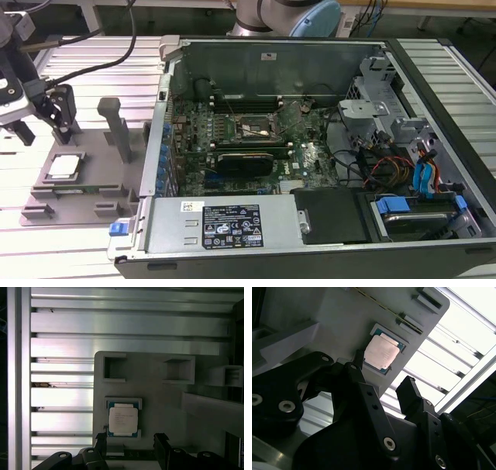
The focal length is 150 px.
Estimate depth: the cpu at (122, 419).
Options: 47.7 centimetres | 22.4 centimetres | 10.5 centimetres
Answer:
22.4 centimetres
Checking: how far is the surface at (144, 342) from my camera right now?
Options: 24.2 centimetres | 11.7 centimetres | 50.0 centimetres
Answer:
24.2 centimetres
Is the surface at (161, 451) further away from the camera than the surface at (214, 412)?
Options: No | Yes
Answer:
No
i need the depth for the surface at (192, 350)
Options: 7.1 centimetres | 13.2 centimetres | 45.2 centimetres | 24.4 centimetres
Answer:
24.4 centimetres
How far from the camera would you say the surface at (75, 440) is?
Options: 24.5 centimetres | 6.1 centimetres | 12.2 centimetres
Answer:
24.5 centimetres
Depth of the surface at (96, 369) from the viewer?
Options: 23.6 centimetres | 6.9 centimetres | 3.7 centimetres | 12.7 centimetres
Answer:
23.6 centimetres
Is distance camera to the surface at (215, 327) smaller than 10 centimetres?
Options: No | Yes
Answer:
No
